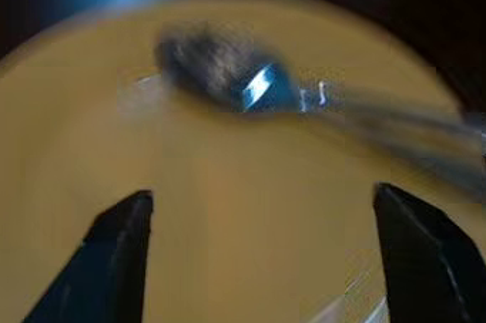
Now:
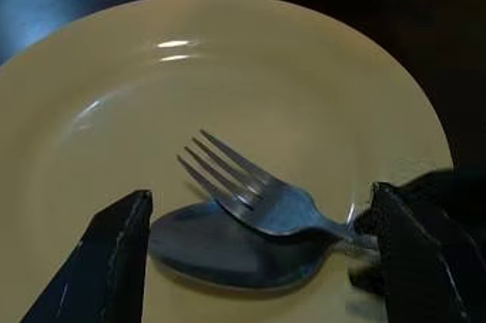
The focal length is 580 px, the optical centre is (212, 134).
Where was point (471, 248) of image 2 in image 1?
on the gripper
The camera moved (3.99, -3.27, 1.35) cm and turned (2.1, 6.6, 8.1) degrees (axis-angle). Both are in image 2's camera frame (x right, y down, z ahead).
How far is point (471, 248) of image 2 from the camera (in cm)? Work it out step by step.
Match in image 1: it moves with the camera, so can't triangulate
Depth by eye ≈ 8.2 cm
